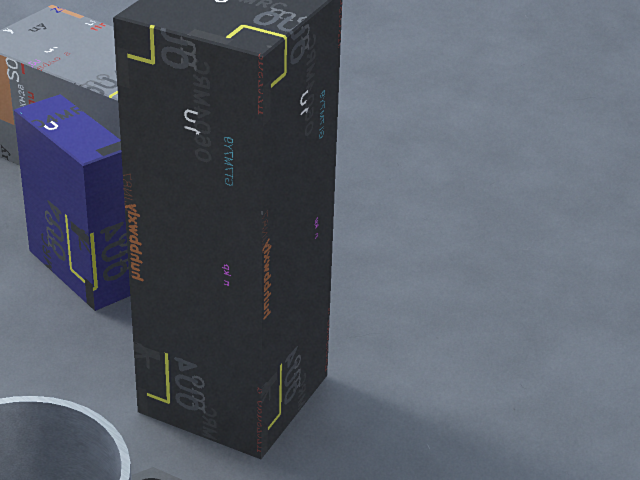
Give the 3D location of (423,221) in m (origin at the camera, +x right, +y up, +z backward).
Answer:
(0.058, 0.010, -0.780)

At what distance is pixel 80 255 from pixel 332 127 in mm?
174

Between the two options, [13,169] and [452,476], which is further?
[13,169]

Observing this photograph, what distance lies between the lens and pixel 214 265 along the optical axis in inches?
22.47

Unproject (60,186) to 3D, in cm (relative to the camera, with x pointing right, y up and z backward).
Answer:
(-12.7, 2.6, -68.3)

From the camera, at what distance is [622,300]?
2.377 ft

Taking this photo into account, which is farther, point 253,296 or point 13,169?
point 13,169

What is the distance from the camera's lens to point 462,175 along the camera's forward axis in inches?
32.32

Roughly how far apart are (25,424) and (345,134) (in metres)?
0.388

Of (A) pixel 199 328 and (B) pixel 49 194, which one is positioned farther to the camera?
(B) pixel 49 194

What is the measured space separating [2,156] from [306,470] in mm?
312

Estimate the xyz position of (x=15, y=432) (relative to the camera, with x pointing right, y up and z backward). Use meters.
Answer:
(-0.113, -0.071, -0.515)

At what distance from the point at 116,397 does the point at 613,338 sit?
0.248m

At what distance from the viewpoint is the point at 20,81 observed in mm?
778

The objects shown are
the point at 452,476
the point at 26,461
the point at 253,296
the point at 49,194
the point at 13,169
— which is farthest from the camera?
the point at 13,169

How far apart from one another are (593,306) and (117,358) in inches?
9.63

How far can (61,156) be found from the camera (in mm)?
670

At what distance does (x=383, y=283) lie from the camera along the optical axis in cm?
73.1

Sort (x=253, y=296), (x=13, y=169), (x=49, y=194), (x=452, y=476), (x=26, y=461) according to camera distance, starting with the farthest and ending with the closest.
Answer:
(x=13, y=169) > (x=49, y=194) > (x=452, y=476) > (x=253, y=296) > (x=26, y=461)

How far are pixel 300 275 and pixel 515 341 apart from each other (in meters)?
0.147

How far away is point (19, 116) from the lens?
69.3 centimetres

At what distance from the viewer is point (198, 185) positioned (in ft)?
1.811

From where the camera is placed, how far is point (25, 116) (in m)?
0.689
